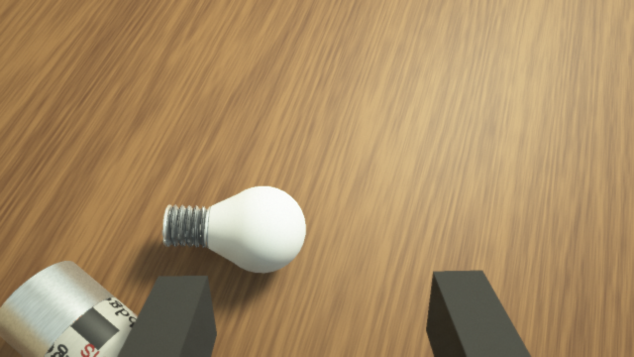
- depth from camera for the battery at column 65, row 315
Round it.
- 11 cm
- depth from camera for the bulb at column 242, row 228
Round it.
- 13 cm
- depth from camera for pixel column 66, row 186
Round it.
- 15 cm
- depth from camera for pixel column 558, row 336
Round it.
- 16 cm
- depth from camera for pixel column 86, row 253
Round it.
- 15 cm
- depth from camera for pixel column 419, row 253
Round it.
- 16 cm
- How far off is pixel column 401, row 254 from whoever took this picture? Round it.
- 16 cm
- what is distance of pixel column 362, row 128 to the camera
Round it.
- 18 cm
